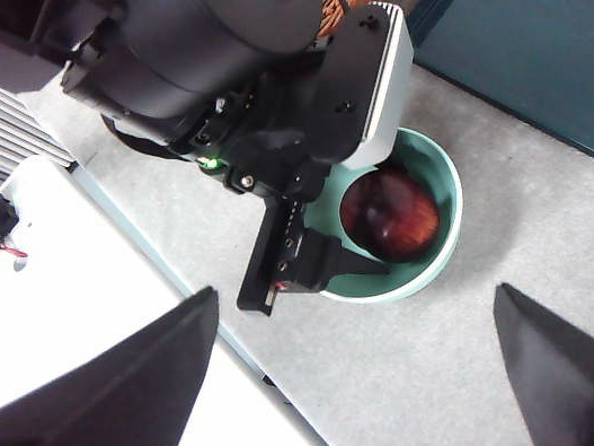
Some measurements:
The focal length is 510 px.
Where's the bowl at column 448, row 215 relative to the claw, left or right?
Answer:
Right.
Does the end effector have to travel left to line up with the plum at column 390, row 215? Answer yes or no.
Answer:
No.
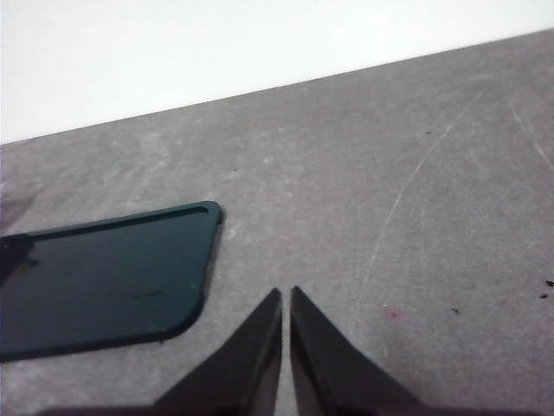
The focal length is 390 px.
Where's the dark flat tray at column 103, row 276 relative to the claw, left or right?
Answer:
Left.
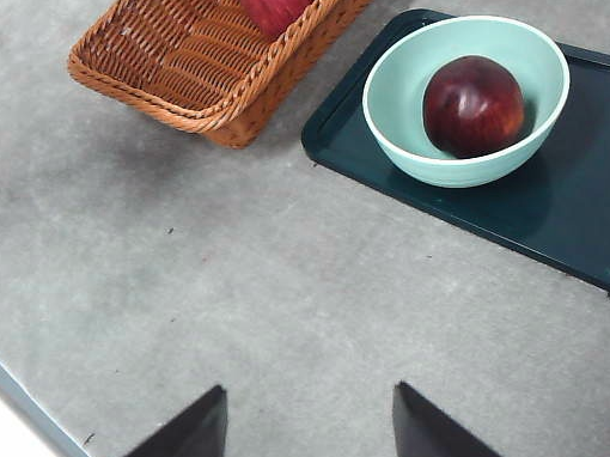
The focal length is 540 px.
Where's the pale green bowl at column 398, row 119 relative to the claw, left or right?
Answer:
Right.
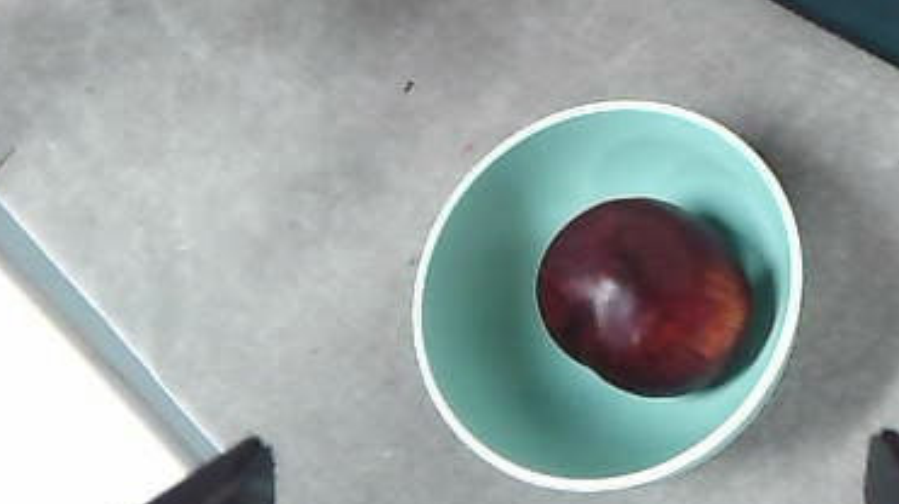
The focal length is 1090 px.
Where's the plum at column 643, row 294 relative to the claw, left or right?
Answer:
Right.
